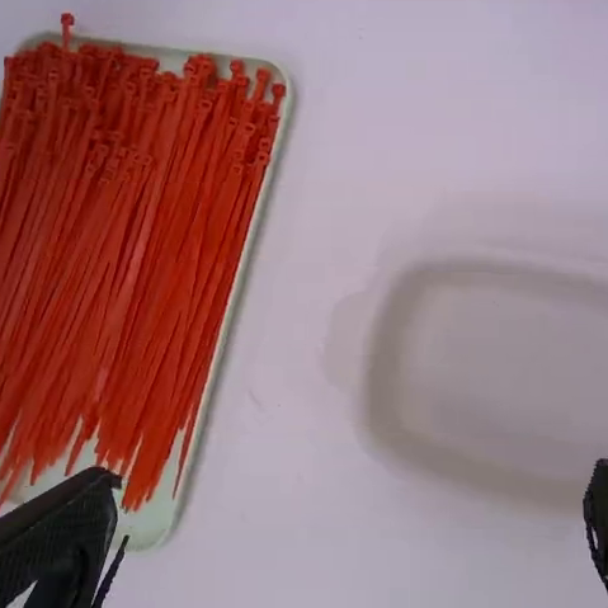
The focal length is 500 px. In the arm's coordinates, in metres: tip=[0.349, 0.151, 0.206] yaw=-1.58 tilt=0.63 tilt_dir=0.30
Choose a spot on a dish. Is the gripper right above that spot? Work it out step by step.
Dish: pixel (533, 372)
Spot straight below the gripper: (434, 413)
Error right in the image: about 0.064 m
Error up in the image: about 0.027 m
Image right, in the arm's axes = (cos(yaw), sin(yaw)) = (cos(-1.58), sin(-1.58)) = (-0.009, -1.000)
Image up, in the arm's axes = (-sin(yaw), cos(yaw)) = (1.000, -0.009)
Move = error right * image right + error up * image up = 0.064 * (-0.009, -1.000) + 0.027 * (1.000, -0.009) = (0.026, -0.064) m
New position = tip + move = (0.349, 0.151) + (0.026, -0.064) = (0.375, 0.087) m
Length of the move = sqrt(0.026^2 + (-0.064)^2) = 0.069 m
Lined up (within 0.02 m)? 0.069 >= 0.02, so no
